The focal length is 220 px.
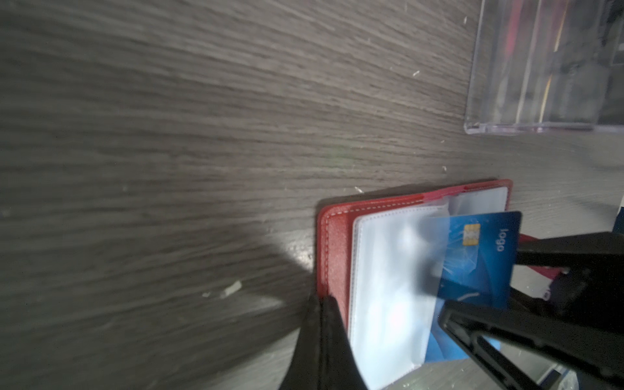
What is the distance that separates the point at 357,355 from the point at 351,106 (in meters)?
0.113

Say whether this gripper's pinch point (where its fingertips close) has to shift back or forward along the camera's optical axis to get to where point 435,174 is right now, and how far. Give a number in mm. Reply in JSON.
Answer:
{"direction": "forward", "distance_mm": 26}

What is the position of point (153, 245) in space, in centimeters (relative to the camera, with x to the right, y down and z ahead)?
(-4.8, 1.6, 6.4)

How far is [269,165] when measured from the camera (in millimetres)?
76

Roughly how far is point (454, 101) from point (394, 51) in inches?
1.93

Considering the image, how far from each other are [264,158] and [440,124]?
0.309ft

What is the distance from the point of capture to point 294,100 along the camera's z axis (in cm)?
7.5

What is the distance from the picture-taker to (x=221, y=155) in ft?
0.223

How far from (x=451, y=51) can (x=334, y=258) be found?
11.1 centimetres

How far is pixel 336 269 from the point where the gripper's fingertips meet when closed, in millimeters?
20

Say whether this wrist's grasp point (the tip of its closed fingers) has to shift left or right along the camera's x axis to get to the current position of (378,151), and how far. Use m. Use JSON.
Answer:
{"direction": "right", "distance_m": 0.028}

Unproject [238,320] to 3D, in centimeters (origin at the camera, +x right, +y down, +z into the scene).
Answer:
(-3.0, 4.6, 8.1)

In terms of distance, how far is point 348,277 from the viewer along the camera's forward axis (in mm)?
100

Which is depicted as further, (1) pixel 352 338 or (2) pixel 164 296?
(1) pixel 352 338

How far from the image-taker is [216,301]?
7.6 centimetres

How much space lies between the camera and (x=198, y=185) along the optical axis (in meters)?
0.067

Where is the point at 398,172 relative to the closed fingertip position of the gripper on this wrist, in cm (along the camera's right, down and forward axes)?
(4.0, -5.8, 1.2)

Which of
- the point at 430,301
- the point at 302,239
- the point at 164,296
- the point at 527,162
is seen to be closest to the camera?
the point at 164,296

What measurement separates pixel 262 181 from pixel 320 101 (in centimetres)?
3.4

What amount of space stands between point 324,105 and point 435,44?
2.63 inches

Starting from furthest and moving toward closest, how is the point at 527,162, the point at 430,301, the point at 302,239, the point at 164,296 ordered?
the point at 527,162
the point at 430,301
the point at 302,239
the point at 164,296

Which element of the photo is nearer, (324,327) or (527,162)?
(324,327)

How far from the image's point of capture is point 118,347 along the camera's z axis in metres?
0.064

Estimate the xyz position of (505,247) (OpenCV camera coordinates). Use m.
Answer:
(0.101, 0.030, 0.117)

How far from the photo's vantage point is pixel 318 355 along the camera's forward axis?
2.53 inches

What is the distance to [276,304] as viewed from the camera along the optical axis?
8.8 cm
